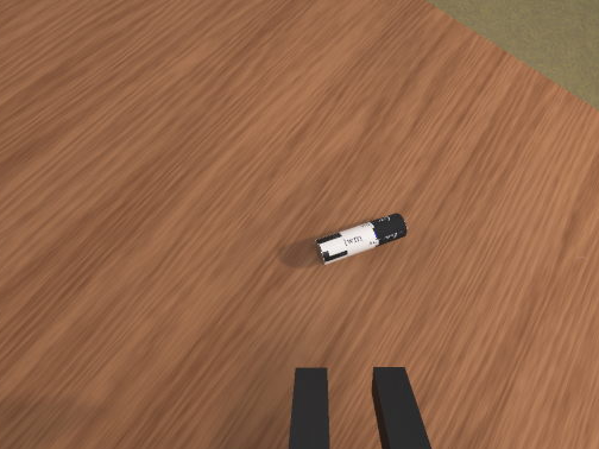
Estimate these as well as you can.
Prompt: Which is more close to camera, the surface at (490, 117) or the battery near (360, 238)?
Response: The battery near (360, 238).

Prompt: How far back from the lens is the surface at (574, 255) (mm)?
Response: About 194 millimetres.

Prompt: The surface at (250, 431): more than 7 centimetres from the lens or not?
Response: Yes.

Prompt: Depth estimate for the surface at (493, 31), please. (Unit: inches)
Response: About 50.3 inches.

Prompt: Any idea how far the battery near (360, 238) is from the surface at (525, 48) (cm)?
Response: About 154.6 centimetres.

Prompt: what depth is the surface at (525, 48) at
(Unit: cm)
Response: About 126.3 centimetres.

